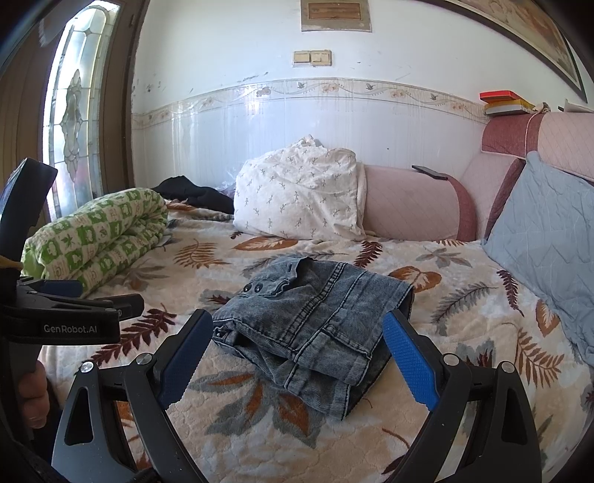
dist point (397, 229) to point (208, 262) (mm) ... 547
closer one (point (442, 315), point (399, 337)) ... point (399, 337)
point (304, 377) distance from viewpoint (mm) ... 194
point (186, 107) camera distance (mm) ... 955
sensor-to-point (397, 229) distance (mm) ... 653
